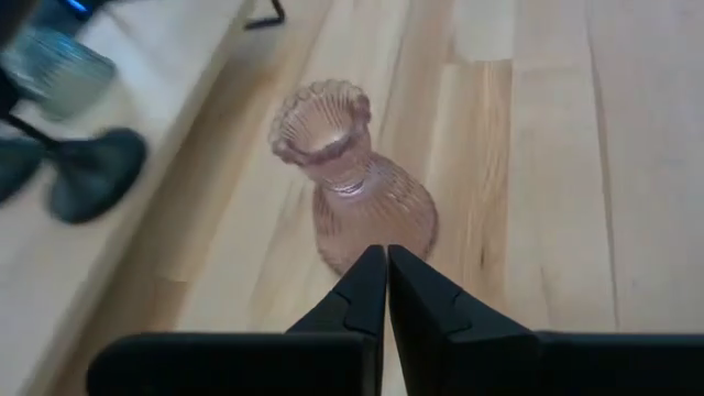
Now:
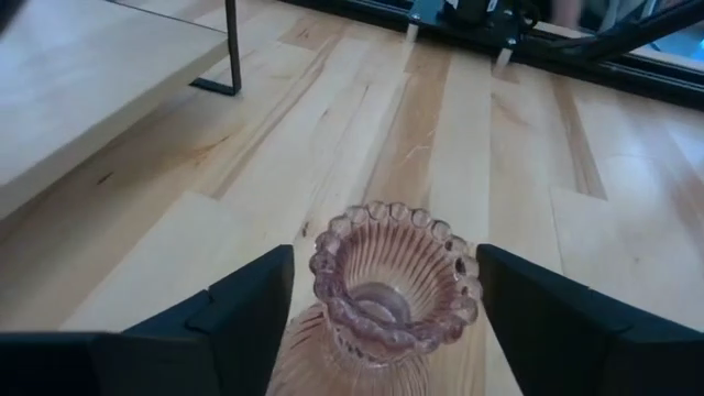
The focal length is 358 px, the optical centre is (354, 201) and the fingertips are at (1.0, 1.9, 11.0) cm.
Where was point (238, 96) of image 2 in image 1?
[285, 19]
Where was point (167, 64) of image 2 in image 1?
[222, 19]
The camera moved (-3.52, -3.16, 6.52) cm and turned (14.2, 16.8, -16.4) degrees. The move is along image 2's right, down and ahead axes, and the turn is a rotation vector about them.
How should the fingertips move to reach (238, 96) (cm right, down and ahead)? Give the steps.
Match in image 1: (285, 19)
Lens distortion: small, but there's too little parallax to triangulate reliably
Depth ≈ 28.5 cm
Right of the camera = (x - centre x) · depth / focal length = (238 - 354) · 28.5 / 358 = -9.2 cm
Down from the camera = (y - centre y) · depth / focal length = (96 - 201) · 28.5 / 358 = -8.4 cm
From the fingertips = (right, down, depth) - fingertips = (-9.2, -8.4, 28.5) - (1.0, 1.9, 11.0) = (-10.2, -10.3, 17.5) cm
Between the fingers? no
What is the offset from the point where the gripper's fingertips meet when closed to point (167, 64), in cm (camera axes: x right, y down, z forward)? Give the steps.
Match in image 1: (222, 19)
Lens distortion: small
Corrected for the turn = (222, 19) rotated by (-14.2, -16.8, 16.4) degrees = (159, 58)
Parallax in x = 159 - 167 = -8 px, too small to triangulate
Depth ≈ 21.4 cm
Right of the camera ≈ -11.3 cm
Down from the camera ≈ -8.3 cm
From the fingertips = (right, down, depth) - fingertips = (-11.3, -8.3, 21.4) - (1.0, 1.9, 11.0) = (-12.3, -10.2, 10.4) cm
Between the fingers? no
